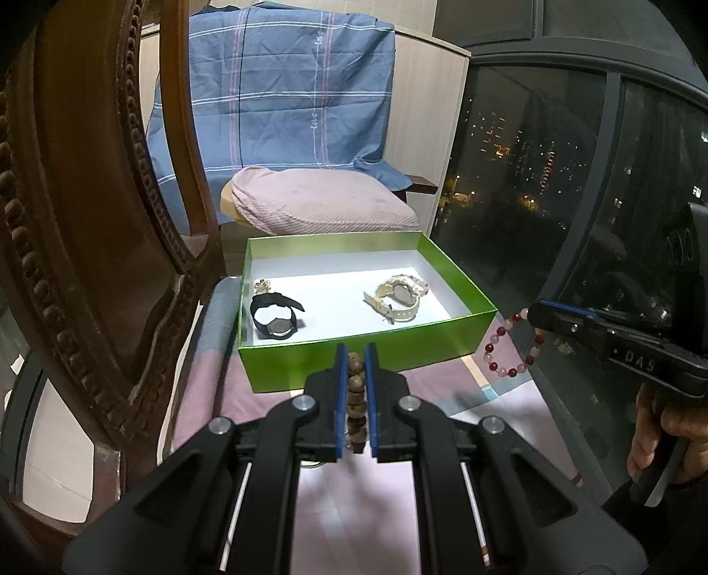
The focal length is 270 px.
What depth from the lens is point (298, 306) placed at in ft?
1.012

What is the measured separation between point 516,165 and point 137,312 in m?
1.118

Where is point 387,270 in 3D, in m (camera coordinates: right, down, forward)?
(0.056, -0.018, 0.453)

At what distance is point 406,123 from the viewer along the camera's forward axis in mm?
1010

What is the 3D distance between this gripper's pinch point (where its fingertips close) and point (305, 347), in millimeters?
103

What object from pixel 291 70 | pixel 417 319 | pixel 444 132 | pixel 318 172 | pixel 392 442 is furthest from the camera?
pixel 444 132

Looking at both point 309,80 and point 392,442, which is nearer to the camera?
point 392,442

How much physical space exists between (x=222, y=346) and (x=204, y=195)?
7.42 inches

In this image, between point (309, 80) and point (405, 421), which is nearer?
point (405, 421)

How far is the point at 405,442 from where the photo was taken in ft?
0.212

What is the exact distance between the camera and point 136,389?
0.419ft

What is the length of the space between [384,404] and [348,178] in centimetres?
65.8

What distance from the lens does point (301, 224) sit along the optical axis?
0.439 m

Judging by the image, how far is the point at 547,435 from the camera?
21.3 cm

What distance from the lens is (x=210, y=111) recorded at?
0.742m

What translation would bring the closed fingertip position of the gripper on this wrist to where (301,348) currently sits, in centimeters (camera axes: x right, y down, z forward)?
(-4.4, 2.2, 9.2)

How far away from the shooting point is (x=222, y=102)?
74.4cm

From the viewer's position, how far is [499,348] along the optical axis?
12.31 inches

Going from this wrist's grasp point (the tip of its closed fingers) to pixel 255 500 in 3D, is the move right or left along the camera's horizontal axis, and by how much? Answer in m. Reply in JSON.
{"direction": "left", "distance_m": 0.020}

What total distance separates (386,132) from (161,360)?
44.56 inches

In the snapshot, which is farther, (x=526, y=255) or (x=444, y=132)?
(x=444, y=132)

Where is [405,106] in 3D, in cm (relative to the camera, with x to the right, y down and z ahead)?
(21.7, -73.7, 96.2)

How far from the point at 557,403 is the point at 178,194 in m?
1.452

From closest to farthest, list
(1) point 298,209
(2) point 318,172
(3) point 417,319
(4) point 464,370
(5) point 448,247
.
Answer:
1. (4) point 464,370
2. (3) point 417,319
3. (1) point 298,209
4. (2) point 318,172
5. (5) point 448,247

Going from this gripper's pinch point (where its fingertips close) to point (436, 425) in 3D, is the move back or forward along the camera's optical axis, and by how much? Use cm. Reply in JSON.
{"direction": "back", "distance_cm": 6.4}

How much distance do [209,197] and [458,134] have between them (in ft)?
3.882

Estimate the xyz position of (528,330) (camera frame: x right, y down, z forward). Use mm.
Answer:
(591, 167, 774)
